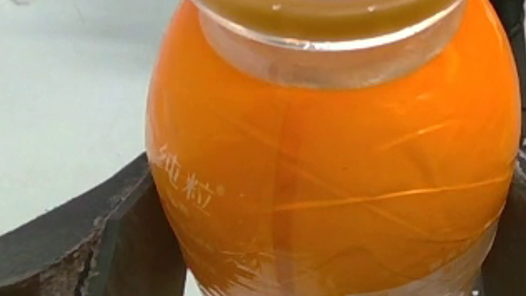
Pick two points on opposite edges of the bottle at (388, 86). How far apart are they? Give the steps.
Real size: about 5.6 cm
Edges: (153, 72), (519, 95)
Size in the image = sqrt((519 - 153)^2 + (95 - 72)^2) = 367 px
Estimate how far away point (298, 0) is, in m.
0.073
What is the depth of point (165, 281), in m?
0.116
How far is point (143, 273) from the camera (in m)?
0.104
